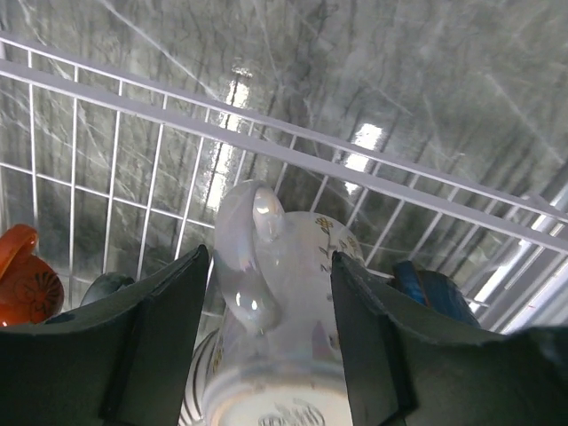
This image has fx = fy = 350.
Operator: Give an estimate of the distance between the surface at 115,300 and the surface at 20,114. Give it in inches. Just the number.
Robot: 9.7
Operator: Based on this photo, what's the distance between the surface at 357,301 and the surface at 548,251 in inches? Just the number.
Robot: 10.5
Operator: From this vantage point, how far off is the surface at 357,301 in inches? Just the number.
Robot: 3.9
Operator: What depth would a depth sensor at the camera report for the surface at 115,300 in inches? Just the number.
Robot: 3.5
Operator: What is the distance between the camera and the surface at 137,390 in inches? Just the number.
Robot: 3.2
